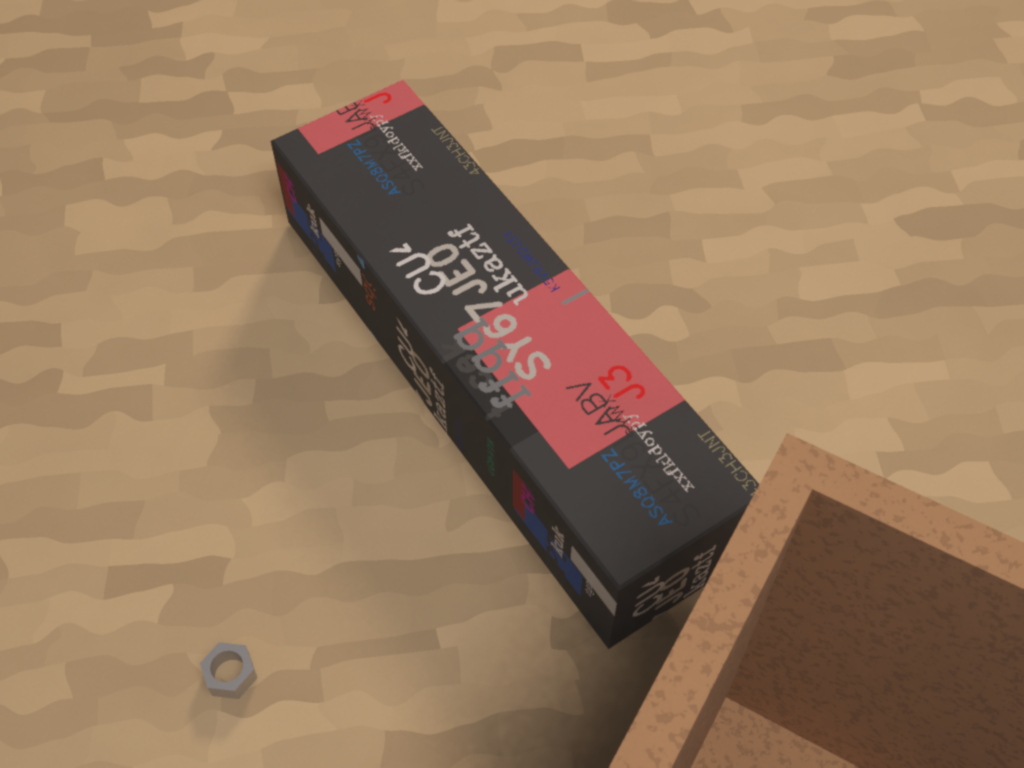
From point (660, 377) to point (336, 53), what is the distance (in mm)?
206

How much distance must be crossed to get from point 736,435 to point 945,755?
11.9 cm

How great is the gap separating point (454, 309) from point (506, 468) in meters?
0.049

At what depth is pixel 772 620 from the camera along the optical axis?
29.7 centimetres

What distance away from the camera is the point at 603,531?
1.081ft

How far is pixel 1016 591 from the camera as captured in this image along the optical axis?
9.34 inches

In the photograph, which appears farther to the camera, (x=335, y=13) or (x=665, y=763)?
(x=335, y=13)

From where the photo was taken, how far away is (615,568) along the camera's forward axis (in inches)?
12.75

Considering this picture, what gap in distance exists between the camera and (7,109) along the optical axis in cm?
46.7

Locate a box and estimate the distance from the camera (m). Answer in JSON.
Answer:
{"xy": [515, 360], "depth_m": 0.358}

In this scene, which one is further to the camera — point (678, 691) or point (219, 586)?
point (219, 586)

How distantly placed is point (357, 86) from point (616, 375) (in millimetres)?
181

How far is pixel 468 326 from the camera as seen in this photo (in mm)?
364

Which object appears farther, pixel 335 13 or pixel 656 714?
pixel 335 13

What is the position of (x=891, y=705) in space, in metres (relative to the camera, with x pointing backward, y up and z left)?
(-0.298, -0.074, -0.088)

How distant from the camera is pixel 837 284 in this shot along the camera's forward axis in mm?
424

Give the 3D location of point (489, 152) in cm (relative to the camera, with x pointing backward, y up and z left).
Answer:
(-45.6, 8.2, 0.8)

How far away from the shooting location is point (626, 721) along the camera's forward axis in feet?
1.130
